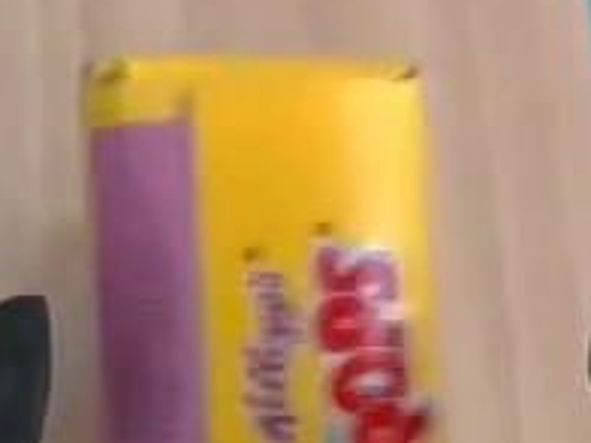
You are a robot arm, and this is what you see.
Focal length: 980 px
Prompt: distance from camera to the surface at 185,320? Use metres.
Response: roughly 0.104 meters

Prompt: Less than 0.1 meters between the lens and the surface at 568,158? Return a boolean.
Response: false

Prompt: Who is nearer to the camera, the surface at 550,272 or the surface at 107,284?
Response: the surface at 107,284

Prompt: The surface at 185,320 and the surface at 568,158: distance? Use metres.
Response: roughly 0.175 meters

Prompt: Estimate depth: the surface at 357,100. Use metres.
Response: roughly 0.111 meters

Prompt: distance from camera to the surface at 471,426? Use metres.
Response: roughly 0.240 meters

